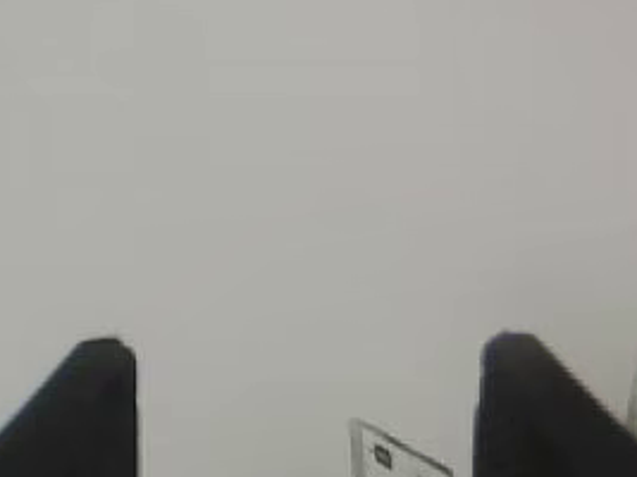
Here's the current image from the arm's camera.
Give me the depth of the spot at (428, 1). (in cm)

About 67.5 cm

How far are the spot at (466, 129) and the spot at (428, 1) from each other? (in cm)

About 12.1 cm

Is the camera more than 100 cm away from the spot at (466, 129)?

No

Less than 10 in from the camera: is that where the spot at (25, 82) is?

No

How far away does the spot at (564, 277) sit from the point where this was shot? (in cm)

About 51.7 cm

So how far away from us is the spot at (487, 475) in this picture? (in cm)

About 11.7 cm

